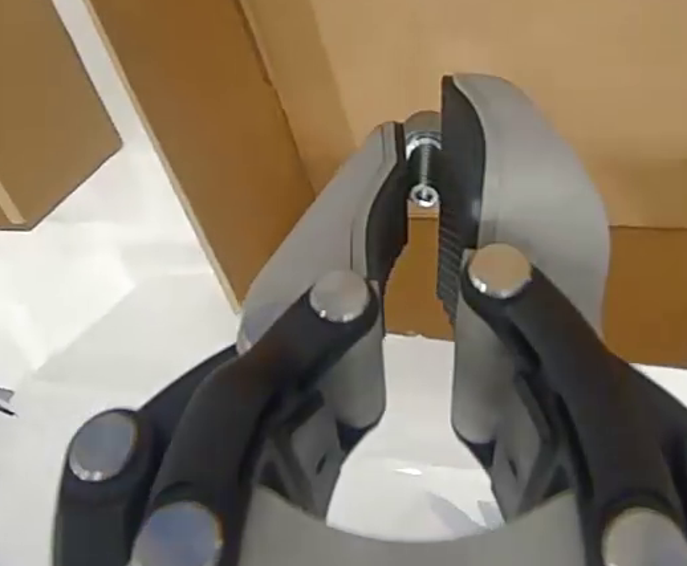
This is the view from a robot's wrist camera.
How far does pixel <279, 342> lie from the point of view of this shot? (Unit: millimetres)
87 mm
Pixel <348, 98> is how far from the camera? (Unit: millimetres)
254 mm
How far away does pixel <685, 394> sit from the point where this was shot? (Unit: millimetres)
301 mm
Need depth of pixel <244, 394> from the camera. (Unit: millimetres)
82 mm
